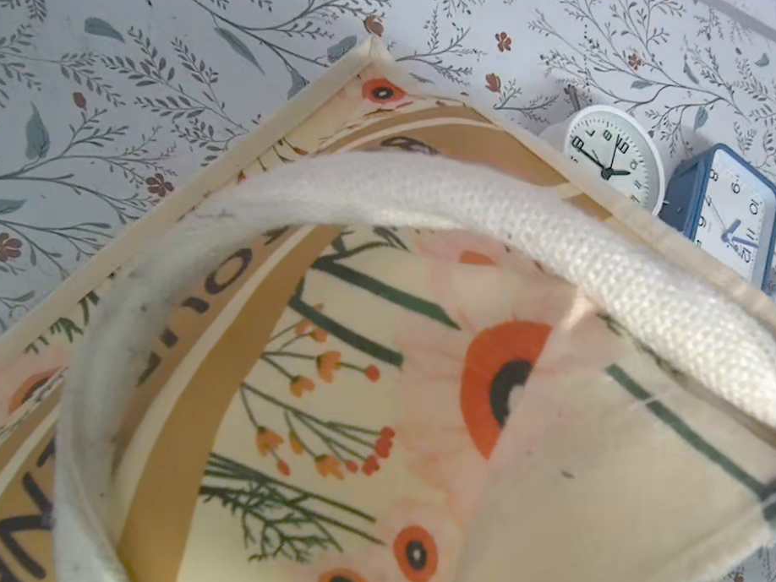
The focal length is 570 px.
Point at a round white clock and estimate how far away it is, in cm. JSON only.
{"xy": [604, 140], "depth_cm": 43.8}
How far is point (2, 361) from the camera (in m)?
0.299
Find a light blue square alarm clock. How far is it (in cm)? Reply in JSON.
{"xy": [723, 200], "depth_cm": 50.0}
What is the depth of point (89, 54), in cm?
34.5
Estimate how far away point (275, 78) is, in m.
0.388
